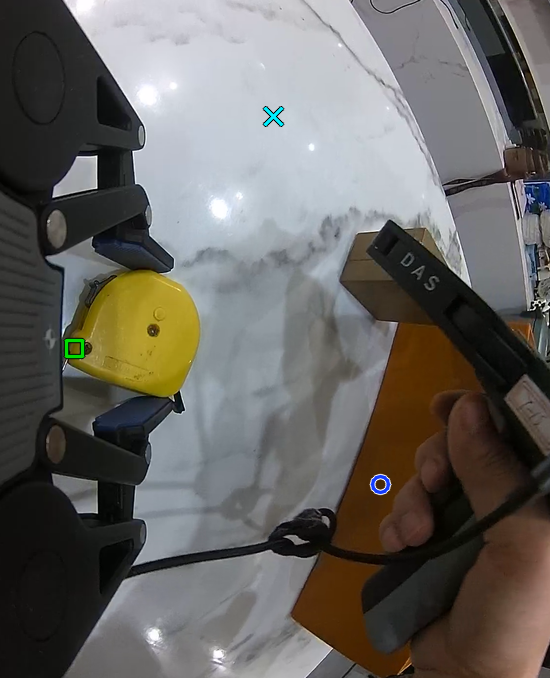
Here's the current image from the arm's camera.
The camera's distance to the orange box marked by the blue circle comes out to 262 millimeters.
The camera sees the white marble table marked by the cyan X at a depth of 200 millimeters.
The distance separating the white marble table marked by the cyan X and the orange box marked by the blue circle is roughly 274 millimeters.
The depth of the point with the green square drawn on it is 115 millimeters.
